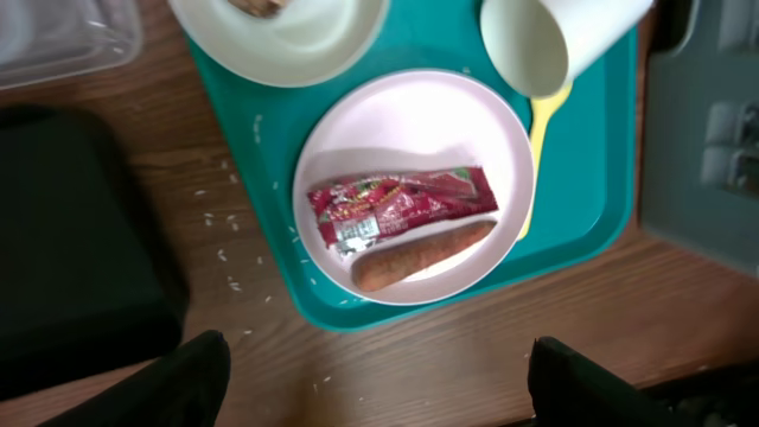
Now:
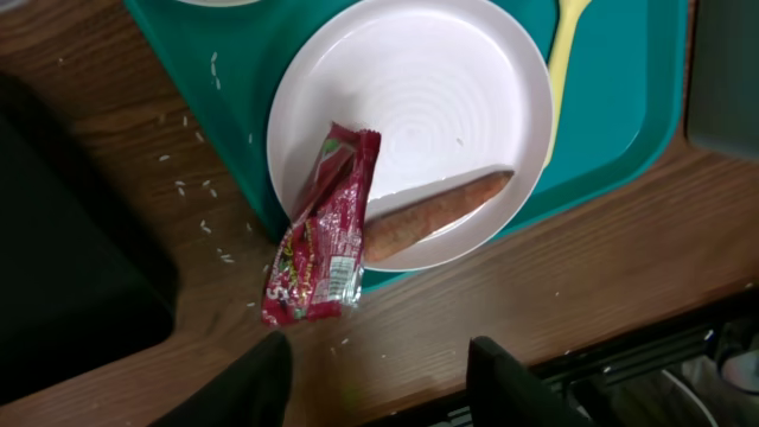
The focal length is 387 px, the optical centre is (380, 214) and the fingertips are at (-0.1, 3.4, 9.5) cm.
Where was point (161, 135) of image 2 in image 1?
[202, 174]
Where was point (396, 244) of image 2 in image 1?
[390, 274]
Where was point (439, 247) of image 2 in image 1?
[426, 287]
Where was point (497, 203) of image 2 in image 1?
[480, 252]
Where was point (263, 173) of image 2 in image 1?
[282, 215]
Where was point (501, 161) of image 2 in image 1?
[486, 213]
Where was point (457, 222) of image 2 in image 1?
[444, 263]
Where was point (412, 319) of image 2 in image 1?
[391, 364]
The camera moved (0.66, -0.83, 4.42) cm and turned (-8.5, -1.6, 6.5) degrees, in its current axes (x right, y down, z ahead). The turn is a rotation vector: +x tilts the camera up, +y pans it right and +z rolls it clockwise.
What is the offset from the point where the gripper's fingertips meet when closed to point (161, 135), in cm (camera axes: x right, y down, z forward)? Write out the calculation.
Match in image 1: (202, 174)
Lens distortion: small
Corrected for the turn = (202, 174) rotated by (8.5, 1.6, -6.5) degrees = (204, 136)
Parallax in x = 204 - 161 = 43 px
Pixels from centre = 204 - 380 = -176 px
Depth = (focal length * move right - pixels from centre * move ahead) / parallax = (387 * 0.66 - (-176) * 4.42) / 43 = (255.42 - (-777.92)) / 43 = 1033.34 / 43 = 24.0 cm
Right of the camera: about -13.7 cm
Down from the camera: about -5.0 cm
From the fingertips = (right, down, depth) - fingertips = (-13.7, -5.0, 24.0) - (-0.1, 3.4, 9.5) = (-13.6, -8.4, 14.5) cm
Would the fingertips close on that exact spot? no
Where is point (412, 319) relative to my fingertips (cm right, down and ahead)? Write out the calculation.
Match in image 1: (391, 364)
Lens distortion: small
Corrected for the turn = (391, 364) rotated by (8.5, 1.6, -6.5) degrees = (414, 299)
Parallax in y = 299 - 319 = -20 px
Pixels from centre = 299 - 214 = 85 px
Depth = (focal length * move down - pixels from centre * move ahead) / parallax = (387 * (-0.83) - 85 * 4.42) / (-20) = (-321.21 - 375.7) / (-20) = -696.91 / (-20) = 34.8 cm
Right of the camera = (x - centre x) * depth / focal length = (412 - 380) * 34.8 / 387 = 2.9 cm
Down from the camera = (y - centre y) * depth / focal length = (319 - 214) * 34.8 / 387 = 9.4 cm
From the fingertips = (right, down, depth) - fingertips = (2.9, 9.4, 34.8) - (-0.1, 3.4, 9.5) = (3.0, 6.0, 25.3) cm
Would the fingertips close on that exact spot? no
